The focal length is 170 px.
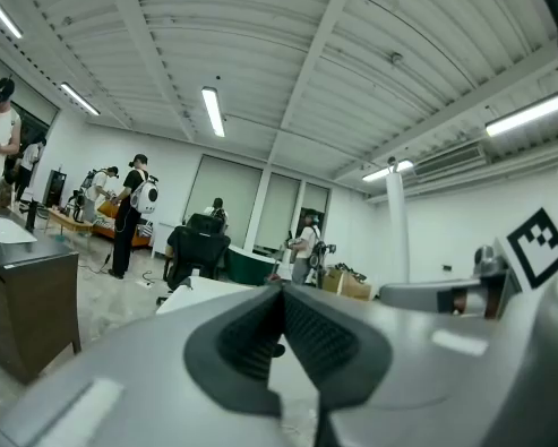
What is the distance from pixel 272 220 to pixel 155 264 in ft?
8.62

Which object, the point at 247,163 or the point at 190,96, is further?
the point at 247,163

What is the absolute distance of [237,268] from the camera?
309.3 cm

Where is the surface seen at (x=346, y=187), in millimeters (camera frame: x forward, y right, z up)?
(4352, 1844, 953)

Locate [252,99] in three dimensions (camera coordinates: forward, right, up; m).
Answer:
(2.022, -0.370, 1.769)

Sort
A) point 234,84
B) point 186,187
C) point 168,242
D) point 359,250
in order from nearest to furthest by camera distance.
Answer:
point 168,242 → point 234,84 → point 186,187 → point 359,250

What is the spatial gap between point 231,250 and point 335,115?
2.83m

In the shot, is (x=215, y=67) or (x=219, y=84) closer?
(x=215, y=67)

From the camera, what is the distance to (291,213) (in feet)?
13.68

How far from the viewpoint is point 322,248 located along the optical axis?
2.21 metres

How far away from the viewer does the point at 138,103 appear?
7.402ft

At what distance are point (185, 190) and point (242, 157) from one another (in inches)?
62.73

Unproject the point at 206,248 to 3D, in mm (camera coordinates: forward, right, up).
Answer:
(1486, -658, -237)

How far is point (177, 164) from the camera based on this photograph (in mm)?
3516

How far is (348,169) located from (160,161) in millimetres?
4406

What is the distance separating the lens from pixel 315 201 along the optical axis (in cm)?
429.6

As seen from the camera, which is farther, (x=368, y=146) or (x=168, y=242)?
(x=368, y=146)

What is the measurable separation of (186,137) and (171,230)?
217.8 centimetres

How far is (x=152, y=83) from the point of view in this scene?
68.25 inches

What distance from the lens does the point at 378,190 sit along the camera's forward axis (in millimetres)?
4198

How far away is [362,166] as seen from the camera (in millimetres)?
2814

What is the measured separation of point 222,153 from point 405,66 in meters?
3.86

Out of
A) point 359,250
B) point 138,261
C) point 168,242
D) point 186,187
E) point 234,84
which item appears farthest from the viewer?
point 359,250
